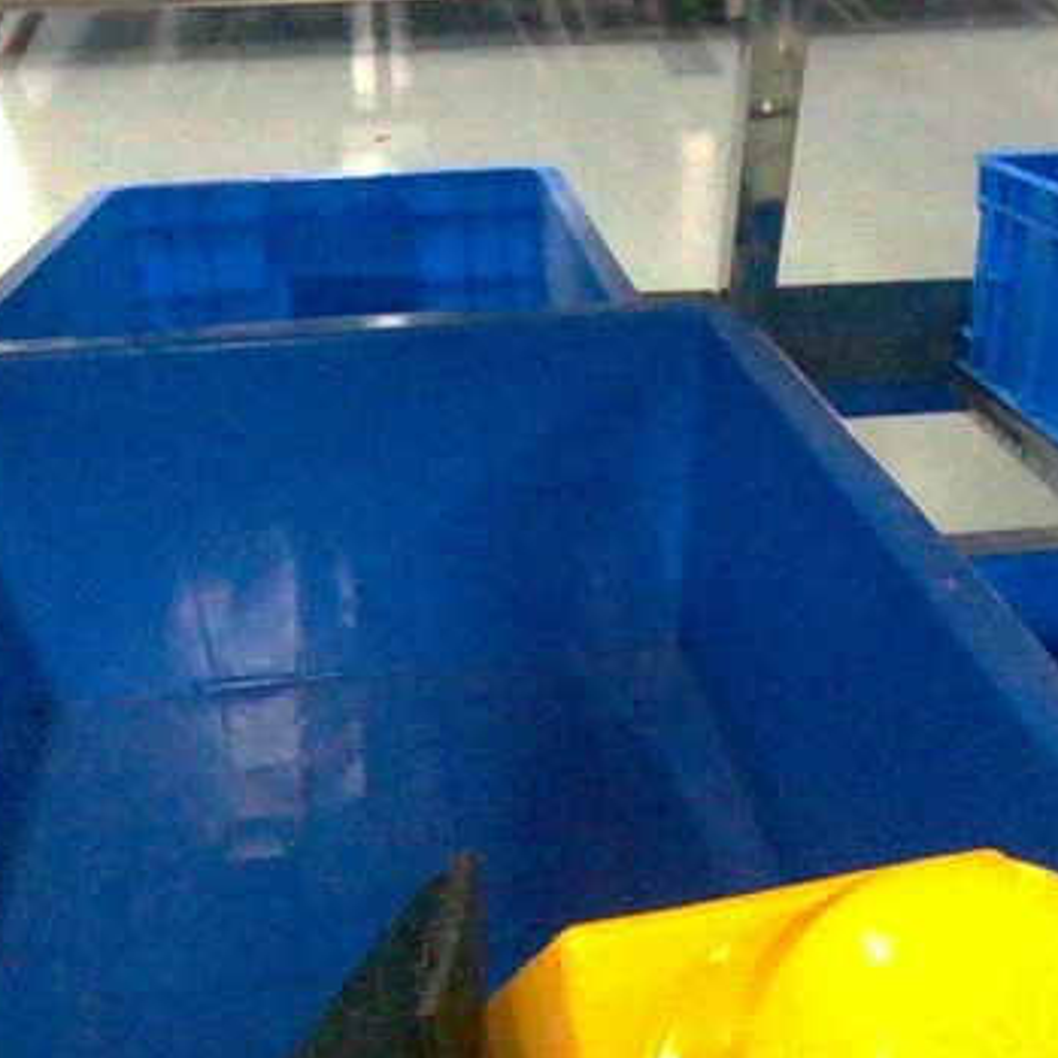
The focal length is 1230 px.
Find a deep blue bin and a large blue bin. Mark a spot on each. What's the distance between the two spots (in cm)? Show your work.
Deep blue bin: pixel (165, 256), depth ≈ 90.8 cm
Large blue bin: pixel (83, 686), depth ≈ 57.1 cm
Offset in the image plane ≈ 32.3 cm
Depth offset = 90.8 - 57.1 = 33.7 cm
Straight-line distance = √(offset in the image plane² + depth offset²) = √(32.3² + 33.7²) = 46.7 cm
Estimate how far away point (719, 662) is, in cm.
54.0
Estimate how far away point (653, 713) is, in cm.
56.5
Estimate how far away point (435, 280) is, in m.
0.927
